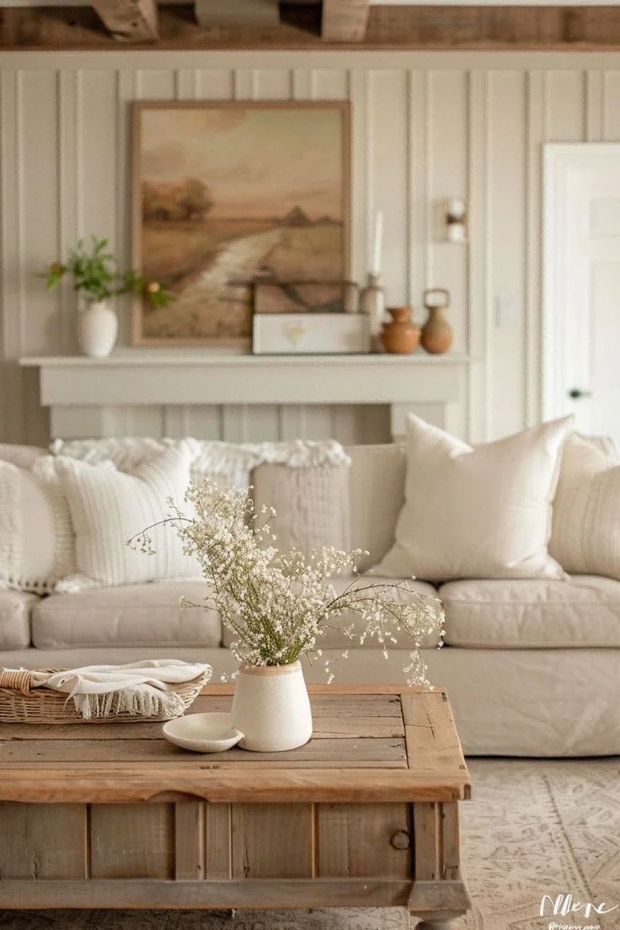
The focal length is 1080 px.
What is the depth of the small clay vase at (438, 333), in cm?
494.5
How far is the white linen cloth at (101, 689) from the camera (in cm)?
201.6
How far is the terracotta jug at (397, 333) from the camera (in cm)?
488.3
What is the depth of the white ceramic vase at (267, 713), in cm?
185.8
